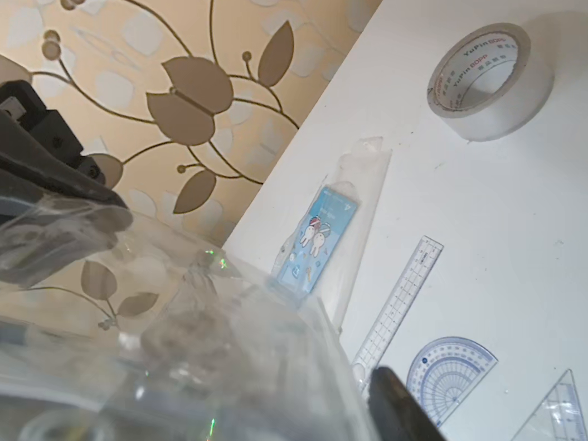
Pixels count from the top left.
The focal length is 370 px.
Input: Say whether the arm needs to shift left or right to align with the straight ruler.
Output: That's right.
Input: if the hand moves 9.8cm straight ahead, does it still fall short of the straight ruler
Write 1 for yes and 0 for no.
Output: 1
